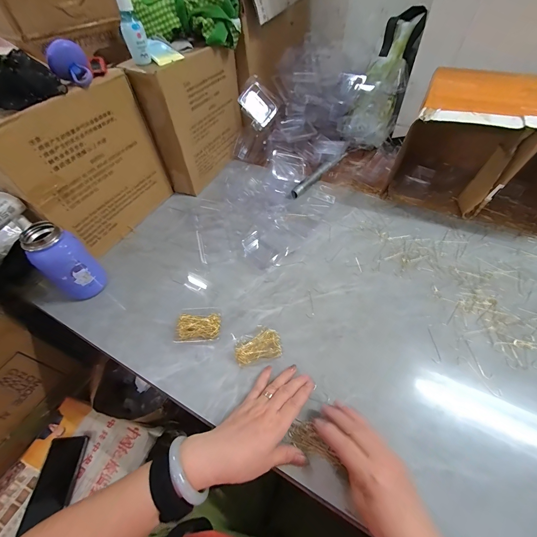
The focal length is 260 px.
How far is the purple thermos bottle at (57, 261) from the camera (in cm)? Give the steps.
Endpoints: (28, 227), (99, 293)
Actual span: about 17.1 cm
Span in the image = sqrt((99 - 28)^2 + (293 - 227)^2) = 97 px
Distance = focal length * actual span / span in the image = 260 * 17.1 / 97 = 45.8 cm
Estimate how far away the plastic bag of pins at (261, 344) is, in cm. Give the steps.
Endpoints: (234, 352), (280, 340)
Actual span: about 7.6 cm
Span in the image = sqrt((280 - 234)^2 + (352 - 340)^2) = 48 px
Distance = focal length * actual span / span in the image = 260 * 7.6 / 48 = 41.2 cm
